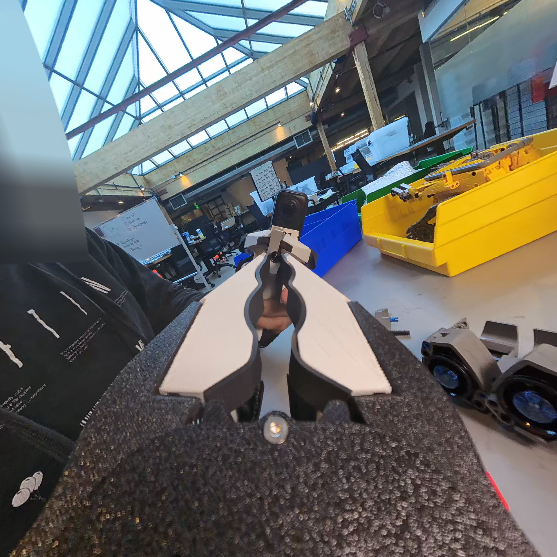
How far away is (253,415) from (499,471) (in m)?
0.181

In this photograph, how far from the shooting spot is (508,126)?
392.8 centimetres

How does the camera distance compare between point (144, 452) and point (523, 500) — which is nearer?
point (144, 452)

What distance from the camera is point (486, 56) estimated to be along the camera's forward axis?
371.5 centimetres

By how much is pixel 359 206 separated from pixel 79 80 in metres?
6.263

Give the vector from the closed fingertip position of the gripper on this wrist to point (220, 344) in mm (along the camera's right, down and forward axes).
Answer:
(-19, 36, -76)

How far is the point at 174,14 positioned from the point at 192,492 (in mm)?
6866

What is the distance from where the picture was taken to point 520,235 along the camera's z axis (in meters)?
0.295

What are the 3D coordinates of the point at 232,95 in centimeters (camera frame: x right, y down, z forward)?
(-90.2, -355.8, 455.3)

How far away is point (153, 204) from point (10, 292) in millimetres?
2880

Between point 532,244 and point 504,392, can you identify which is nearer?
point 504,392

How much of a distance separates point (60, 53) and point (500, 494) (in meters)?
6.482

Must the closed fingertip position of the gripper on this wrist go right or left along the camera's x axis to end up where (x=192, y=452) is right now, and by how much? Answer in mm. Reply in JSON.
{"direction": "left", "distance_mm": 18}

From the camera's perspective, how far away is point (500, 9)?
3.551 m

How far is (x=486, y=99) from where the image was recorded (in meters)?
3.974

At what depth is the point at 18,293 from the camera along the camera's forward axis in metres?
0.219

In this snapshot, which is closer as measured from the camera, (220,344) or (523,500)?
(220,344)

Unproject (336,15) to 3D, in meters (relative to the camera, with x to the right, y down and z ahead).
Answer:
(1.032, -4.644, 4.127)

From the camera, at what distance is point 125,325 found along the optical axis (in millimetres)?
294

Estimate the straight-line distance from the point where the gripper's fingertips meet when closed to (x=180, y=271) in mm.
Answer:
3816

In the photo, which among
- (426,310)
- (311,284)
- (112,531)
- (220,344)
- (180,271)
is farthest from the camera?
(180,271)

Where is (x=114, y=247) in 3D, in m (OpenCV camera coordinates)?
(-0.271, -0.052, 0.386)

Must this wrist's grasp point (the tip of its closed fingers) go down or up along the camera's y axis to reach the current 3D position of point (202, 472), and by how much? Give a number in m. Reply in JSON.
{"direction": "down", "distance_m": 0.052}

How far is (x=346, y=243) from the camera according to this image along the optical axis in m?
0.568

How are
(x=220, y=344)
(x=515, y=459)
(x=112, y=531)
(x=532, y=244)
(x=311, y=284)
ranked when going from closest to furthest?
(x=112, y=531) → (x=220, y=344) → (x=311, y=284) → (x=515, y=459) → (x=532, y=244)

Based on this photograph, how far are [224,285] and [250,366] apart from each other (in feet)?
0.144

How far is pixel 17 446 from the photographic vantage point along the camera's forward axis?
159 millimetres
